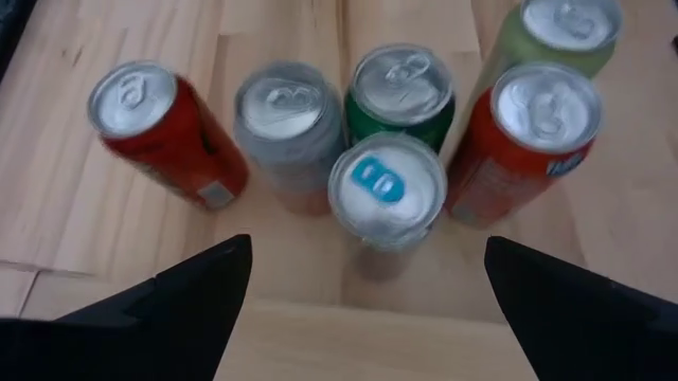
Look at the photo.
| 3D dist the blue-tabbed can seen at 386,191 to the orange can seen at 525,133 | 0.080 m |
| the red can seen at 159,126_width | 0.061 m |
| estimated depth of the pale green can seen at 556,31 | 0.198 m |
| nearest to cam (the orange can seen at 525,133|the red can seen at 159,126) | the orange can |
